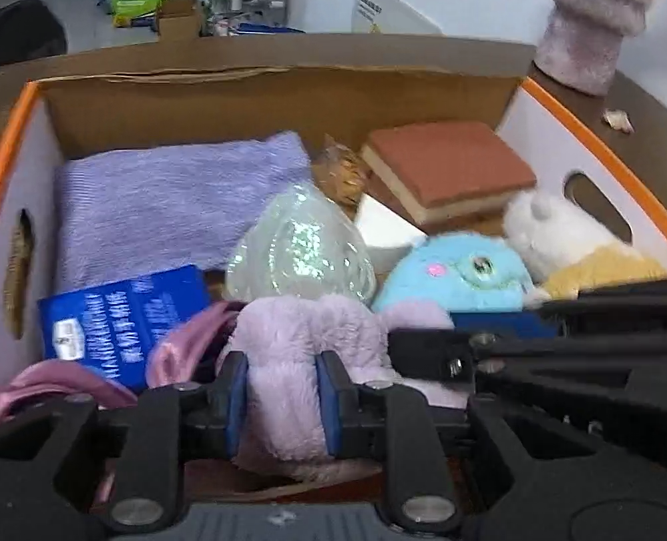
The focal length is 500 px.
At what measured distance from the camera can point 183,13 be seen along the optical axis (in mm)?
1738

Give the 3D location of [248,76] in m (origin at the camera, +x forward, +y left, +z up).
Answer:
(0.263, 0.046, 0.109)

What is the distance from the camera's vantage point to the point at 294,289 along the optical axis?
0.18 m

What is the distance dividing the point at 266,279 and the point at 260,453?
0.222ft

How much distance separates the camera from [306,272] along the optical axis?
0.18 metres

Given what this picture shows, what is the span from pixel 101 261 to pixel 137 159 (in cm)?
6.4

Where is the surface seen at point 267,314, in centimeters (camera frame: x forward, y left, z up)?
(15.1, 2.0, -1.4)

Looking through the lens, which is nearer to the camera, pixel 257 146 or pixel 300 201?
pixel 300 201

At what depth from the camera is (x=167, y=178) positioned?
233 mm

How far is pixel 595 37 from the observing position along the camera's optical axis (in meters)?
0.48

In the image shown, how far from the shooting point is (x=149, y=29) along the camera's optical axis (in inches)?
85.04

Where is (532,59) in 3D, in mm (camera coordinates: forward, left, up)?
(575, -266, 269)

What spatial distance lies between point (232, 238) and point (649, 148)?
0.48m

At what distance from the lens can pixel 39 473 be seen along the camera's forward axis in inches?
2.39

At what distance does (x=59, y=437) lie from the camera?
7.3cm

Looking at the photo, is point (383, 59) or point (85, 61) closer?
point (85, 61)

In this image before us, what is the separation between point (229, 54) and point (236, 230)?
27.0cm

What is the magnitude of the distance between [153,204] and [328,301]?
0.11 metres

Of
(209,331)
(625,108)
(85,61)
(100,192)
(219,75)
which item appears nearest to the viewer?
(209,331)

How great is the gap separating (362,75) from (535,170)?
0.14 meters

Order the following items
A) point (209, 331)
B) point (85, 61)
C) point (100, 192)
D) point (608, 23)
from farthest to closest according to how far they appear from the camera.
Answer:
1. point (608, 23)
2. point (85, 61)
3. point (100, 192)
4. point (209, 331)

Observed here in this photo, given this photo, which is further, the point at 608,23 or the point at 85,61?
the point at 608,23

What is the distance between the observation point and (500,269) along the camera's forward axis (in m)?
0.22
